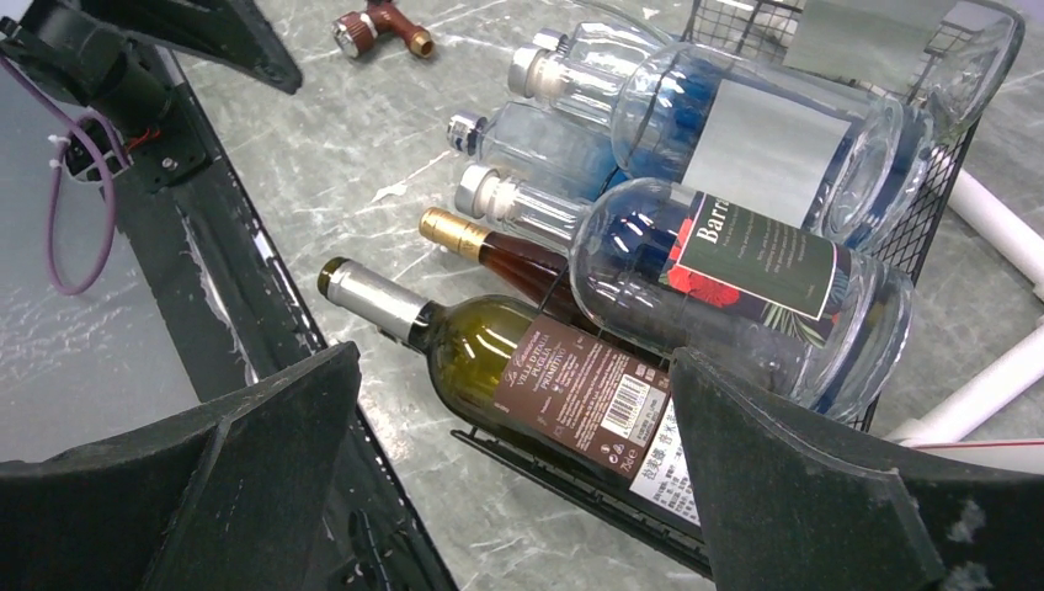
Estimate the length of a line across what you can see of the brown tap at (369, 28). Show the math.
Physical span ≈ 9.0 cm
Endpoints: (334, 28), (424, 28)
Span in pixels = 424 - 334 = 90 px
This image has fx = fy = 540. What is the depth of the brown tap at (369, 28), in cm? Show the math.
Depth = focal length · physical span / span in pixels = 540 · 9.0 / 90 = 54.0 cm
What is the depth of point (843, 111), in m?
0.30
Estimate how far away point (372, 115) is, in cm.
54.2
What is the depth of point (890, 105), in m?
0.28
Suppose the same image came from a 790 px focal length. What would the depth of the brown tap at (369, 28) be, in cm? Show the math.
Depth = focal length · physical span / span in pixels = 790 · 9.0 / 90 = 79.0 cm
